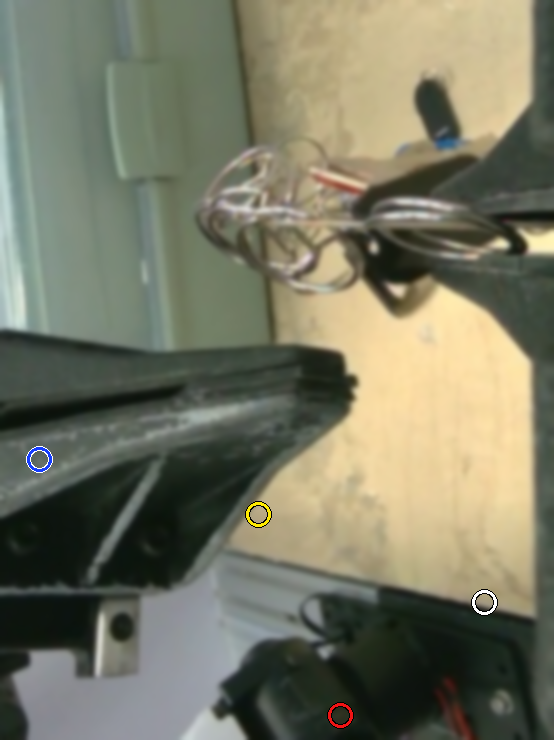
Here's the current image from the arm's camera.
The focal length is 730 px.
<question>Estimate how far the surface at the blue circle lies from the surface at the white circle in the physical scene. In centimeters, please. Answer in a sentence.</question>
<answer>It's about 43.4 cm.</answer>
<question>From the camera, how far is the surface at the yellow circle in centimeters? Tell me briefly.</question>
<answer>73.3 cm or so.</answer>
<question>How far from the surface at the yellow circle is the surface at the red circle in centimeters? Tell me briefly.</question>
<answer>About 26.6 cm apart.</answer>
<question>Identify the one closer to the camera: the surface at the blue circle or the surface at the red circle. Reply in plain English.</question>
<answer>The surface at the blue circle, by the look of it.</answer>
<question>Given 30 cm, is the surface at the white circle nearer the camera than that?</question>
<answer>No</answer>
